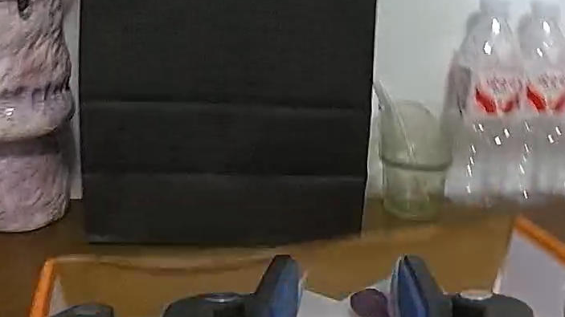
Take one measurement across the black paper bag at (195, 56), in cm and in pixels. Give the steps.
Physical size ~ 25.3 cm
Edges: (78, 53), (374, 62)
Size in pixels = sqrt((374 - 78)**2 + (62 - 53)**2) = 296 px
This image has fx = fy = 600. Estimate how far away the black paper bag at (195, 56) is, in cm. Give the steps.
Distance from the camera = focal length * physical size / size in pixels = 600 * 25.3 / 296 = 51.3 cm
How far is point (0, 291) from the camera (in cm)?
40.5
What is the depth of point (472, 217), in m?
0.625
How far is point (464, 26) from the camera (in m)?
0.643
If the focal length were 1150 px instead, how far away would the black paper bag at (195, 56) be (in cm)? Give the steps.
Distance from the camera = focal length * physical size / size in pixels = 1150 * 25.3 / 296 = 98.3 cm
